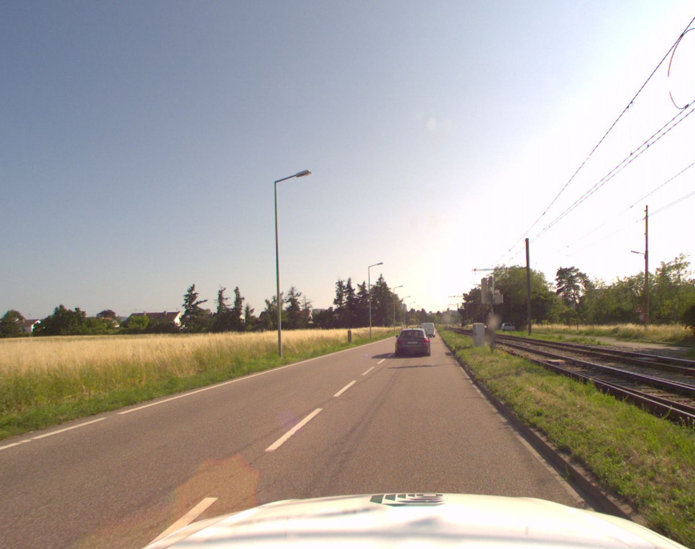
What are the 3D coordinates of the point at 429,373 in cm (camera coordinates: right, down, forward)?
(279, 328, 1441)

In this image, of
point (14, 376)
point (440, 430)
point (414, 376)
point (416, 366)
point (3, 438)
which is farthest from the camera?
point (416, 366)

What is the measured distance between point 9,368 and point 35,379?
44 centimetres

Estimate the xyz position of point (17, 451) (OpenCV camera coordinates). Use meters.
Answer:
(-4.24, 2.30, 6.14)

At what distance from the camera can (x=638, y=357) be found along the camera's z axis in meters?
18.0

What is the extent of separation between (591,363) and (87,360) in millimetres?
16600

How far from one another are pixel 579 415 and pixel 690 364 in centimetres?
1238

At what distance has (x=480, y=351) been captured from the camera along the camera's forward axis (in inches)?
815

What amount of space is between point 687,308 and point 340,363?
2495 cm

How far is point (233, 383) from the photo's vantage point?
12996 millimetres

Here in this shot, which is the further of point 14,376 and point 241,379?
point 241,379

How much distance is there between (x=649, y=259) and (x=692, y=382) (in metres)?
32.0

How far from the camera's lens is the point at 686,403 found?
7.85m

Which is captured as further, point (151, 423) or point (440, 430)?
point (151, 423)

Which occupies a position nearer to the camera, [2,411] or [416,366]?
[2,411]

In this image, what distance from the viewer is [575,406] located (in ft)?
20.9

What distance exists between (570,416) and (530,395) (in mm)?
1184

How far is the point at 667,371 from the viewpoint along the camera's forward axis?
12.6 m

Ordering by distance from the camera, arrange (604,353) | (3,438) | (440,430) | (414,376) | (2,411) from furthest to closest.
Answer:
(604,353) > (414,376) > (2,411) > (3,438) > (440,430)

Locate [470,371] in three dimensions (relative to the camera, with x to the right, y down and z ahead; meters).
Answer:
(3.99, 3.10, 13.74)

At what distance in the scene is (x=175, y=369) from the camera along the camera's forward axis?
46.8 feet

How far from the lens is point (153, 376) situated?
510 inches

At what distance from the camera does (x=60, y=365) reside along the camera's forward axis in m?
11.8
